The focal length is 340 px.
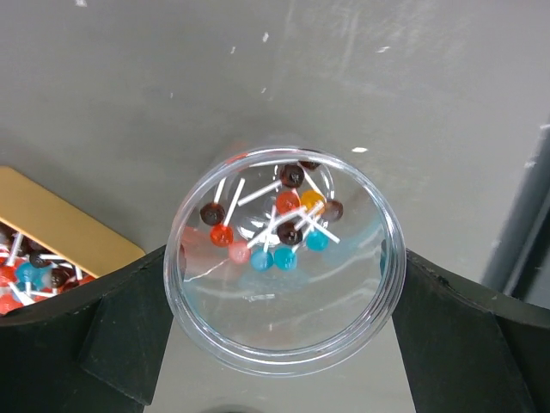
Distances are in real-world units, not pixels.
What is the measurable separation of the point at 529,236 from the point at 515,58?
127 mm

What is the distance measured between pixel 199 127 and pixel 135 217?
0.07 meters

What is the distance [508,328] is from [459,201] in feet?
0.61

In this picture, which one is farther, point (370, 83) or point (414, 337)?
point (370, 83)

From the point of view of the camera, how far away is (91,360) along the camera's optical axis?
7.9 centimetres

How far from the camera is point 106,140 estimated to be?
0.687 ft

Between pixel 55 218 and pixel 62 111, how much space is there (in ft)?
0.21

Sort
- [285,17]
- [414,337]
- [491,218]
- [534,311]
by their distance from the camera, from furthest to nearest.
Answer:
[491,218] → [285,17] → [414,337] → [534,311]

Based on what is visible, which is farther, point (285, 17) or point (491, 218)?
point (491, 218)

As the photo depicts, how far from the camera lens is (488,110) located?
0.22 meters

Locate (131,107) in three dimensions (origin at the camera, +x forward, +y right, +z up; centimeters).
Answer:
(20.5, -9.1, 6.1)

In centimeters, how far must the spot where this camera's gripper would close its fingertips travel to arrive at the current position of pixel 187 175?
9.9

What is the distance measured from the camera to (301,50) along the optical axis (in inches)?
7.93

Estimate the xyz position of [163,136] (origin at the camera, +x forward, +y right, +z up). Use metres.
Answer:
(0.210, -0.073, 0.044)

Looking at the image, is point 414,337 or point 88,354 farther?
point 414,337

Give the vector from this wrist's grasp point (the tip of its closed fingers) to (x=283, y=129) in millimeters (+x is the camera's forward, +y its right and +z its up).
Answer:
(64, 1, 68)

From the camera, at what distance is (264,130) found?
213 mm

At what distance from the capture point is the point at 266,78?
205 millimetres

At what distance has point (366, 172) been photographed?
223mm

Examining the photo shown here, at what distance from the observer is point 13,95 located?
200 millimetres

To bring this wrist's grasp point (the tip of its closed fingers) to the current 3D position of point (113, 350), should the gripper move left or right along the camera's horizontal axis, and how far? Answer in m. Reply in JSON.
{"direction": "left", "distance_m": 0.045}

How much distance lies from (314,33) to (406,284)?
15.5 centimetres

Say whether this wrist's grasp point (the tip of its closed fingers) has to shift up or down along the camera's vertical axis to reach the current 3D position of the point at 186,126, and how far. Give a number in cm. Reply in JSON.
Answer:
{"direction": "up", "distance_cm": 6.9}

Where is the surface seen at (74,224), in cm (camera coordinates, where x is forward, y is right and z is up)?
(20.4, -12.6, -1.1)

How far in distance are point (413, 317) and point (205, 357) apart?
0.19 meters

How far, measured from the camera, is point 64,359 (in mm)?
70

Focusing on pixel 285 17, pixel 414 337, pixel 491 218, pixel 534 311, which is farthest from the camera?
pixel 491 218
